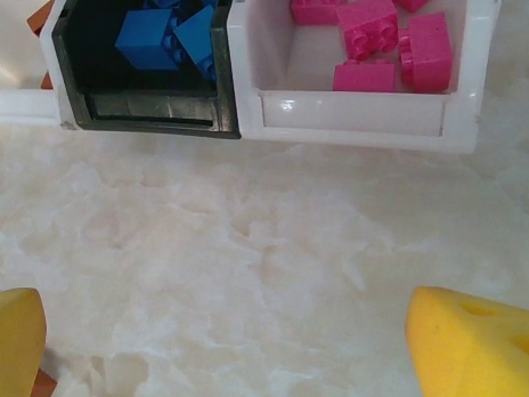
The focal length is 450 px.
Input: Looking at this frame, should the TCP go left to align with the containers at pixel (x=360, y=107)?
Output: No.
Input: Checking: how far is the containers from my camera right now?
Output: 226 millimetres.
